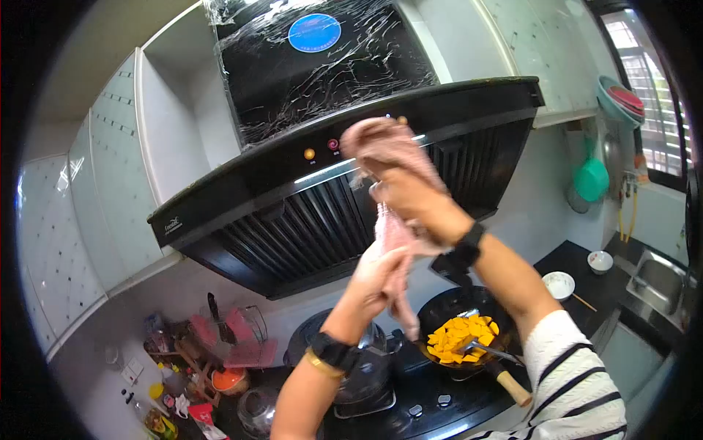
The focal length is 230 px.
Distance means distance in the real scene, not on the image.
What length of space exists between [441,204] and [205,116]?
843 mm

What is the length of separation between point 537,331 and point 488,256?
117 millimetres

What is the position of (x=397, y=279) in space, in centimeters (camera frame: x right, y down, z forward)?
(4.6, 7.5, 27.5)

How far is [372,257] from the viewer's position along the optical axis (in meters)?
0.298

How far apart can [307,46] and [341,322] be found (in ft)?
1.477

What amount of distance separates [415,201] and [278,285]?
0.592m

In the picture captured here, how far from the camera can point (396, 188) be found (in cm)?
30.6

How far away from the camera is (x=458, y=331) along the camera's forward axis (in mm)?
694

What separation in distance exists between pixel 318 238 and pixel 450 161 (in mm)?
396

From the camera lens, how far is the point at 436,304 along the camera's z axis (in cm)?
70.8

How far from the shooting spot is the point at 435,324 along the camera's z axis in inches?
28.25

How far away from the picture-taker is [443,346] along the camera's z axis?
0.644m

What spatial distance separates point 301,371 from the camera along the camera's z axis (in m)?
0.219

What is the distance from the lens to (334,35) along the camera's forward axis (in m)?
0.312

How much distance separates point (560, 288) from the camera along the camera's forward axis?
0.660 metres

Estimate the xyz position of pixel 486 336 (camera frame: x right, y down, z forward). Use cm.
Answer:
(43.7, 40.4, 61.5)

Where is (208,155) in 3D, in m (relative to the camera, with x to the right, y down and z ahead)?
(-0.589, -0.248, 0.702)
